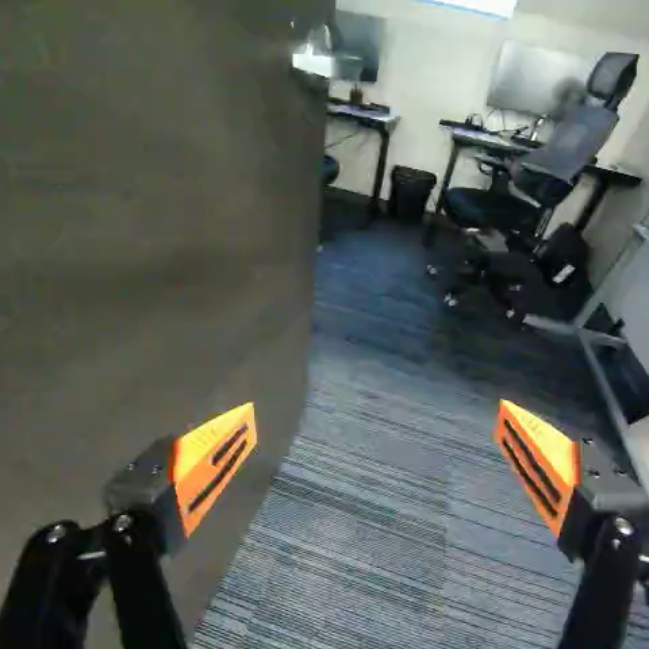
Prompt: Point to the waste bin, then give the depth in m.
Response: x=411, y=194, 2.609 m

